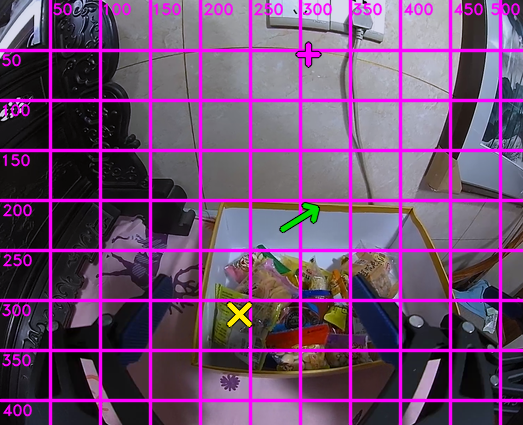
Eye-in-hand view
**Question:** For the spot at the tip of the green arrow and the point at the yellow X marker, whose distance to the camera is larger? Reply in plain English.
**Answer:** It's the spot at the tip of the green arrow.

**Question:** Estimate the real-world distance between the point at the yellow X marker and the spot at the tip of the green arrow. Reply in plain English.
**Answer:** It comes to 18.5 centimeters.

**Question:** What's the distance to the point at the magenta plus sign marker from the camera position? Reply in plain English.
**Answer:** Looks like 24.7 centimeters.

